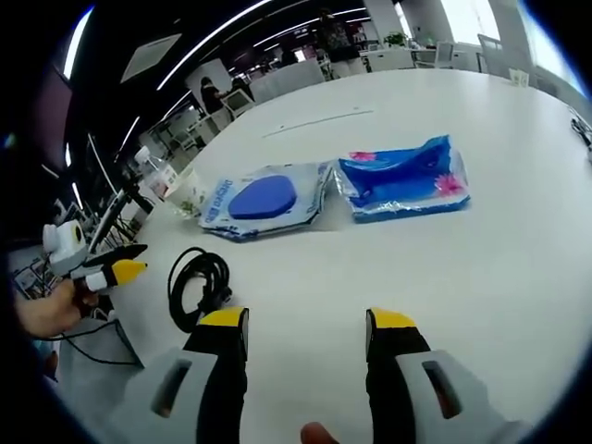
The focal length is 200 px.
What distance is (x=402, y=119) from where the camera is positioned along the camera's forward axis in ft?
0.93

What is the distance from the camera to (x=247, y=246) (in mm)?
228

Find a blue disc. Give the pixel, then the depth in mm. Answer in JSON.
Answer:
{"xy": [262, 203], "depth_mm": 252}

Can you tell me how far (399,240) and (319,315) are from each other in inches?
3.68

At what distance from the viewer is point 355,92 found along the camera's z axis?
0.48m

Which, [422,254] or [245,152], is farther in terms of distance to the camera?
[245,152]

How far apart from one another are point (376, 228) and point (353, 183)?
0.06 meters

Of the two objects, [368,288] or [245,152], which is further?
[245,152]

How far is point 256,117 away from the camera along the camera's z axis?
2.383 feet

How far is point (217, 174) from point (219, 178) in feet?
0.10

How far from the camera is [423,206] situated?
160 millimetres

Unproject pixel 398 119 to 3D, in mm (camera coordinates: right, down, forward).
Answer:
(172, -195, 291)

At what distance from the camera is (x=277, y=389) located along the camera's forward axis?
11.2 centimetres

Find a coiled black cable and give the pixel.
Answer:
[197,284]

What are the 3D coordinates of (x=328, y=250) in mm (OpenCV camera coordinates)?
(23, 23, 181)

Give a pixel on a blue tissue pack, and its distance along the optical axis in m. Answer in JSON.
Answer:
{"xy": [405, 179], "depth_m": 0.183}

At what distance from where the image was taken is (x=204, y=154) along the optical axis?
672 millimetres

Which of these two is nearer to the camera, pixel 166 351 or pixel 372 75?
pixel 166 351

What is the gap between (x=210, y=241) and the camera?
268mm

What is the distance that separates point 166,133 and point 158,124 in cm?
44.2
